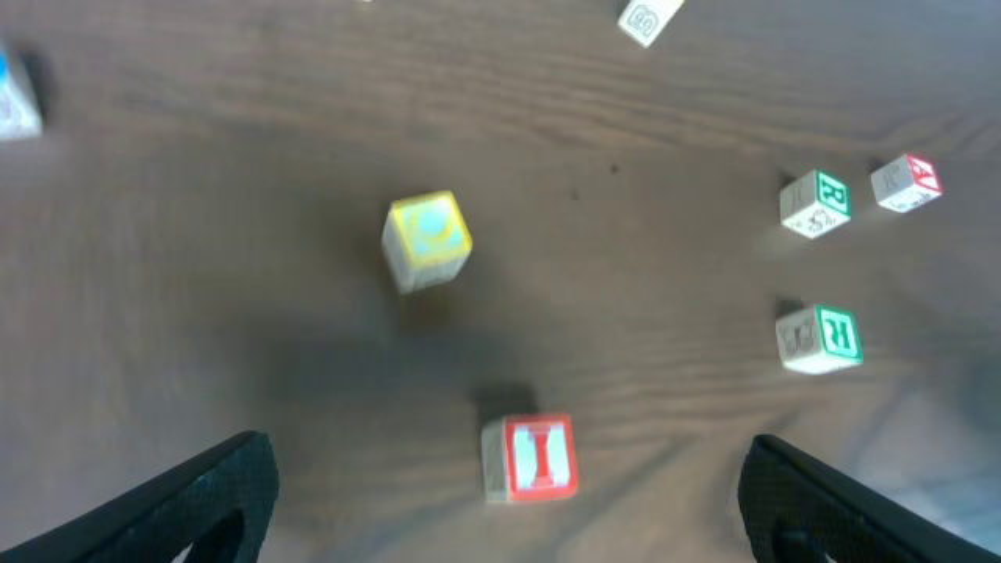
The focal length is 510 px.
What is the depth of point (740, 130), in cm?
37.4
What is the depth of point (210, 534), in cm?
8.1
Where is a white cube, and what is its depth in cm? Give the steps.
Location: (904, 180)
Edge pixels: (894, 161), (916, 206)
Size in pixels = √((916 - 894)² + (206 - 161)²) = 50 px
True size ≈ 3.9 cm
Depth = focal length × true size / size in pixels = 510 × 3.9 / 50 = 39.8 cm
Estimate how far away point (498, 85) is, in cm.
30.9
